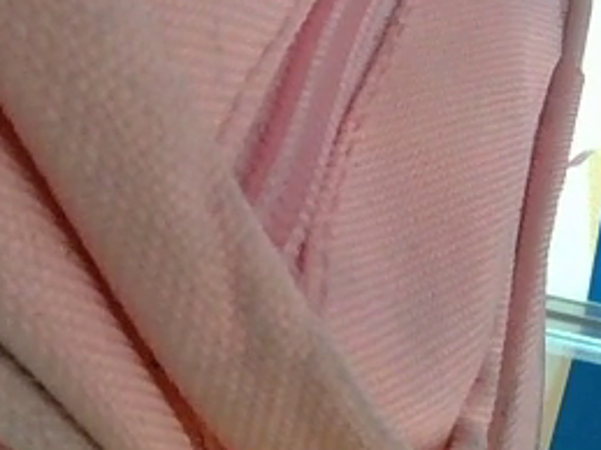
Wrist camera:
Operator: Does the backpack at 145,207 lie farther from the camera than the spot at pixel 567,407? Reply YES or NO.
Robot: NO
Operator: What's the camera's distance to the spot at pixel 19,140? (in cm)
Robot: ~6.4cm
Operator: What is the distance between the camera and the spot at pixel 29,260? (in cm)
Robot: ~6.3cm
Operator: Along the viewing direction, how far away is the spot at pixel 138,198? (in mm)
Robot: ~67mm
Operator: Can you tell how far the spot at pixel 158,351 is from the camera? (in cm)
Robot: ~7.2cm
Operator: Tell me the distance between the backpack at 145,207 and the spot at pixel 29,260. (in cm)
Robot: ~1.0cm
